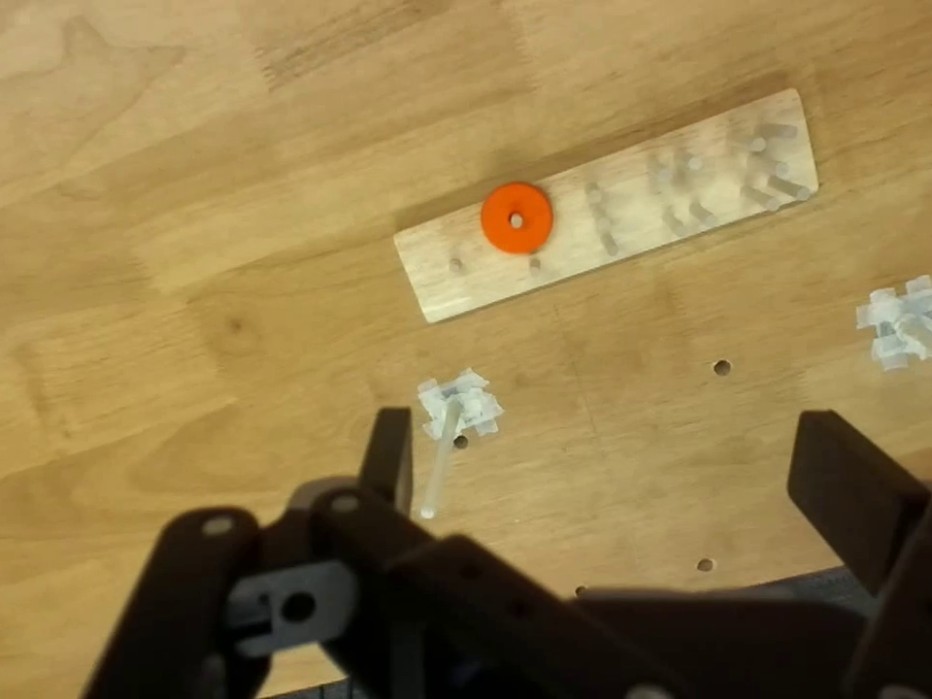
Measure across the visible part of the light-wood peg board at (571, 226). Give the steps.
Actual size: about 21.7 cm
Endpoints: (411, 285), (809, 140)
Size in the image = sqrt((809 - 411)^2 + (285 - 140)^2) = 424 px
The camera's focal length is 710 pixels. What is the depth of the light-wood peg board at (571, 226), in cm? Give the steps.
Depth = focal length * actual size / size in the image = 710 * 21.7 / 424 = 36.3 cm
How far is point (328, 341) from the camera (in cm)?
42.3
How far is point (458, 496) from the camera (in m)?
0.455
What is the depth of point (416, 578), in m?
0.090
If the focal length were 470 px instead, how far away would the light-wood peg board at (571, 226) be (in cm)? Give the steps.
Depth = focal length * actual size / size in the image = 470 * 21.7 / 424 = 24.1 cm
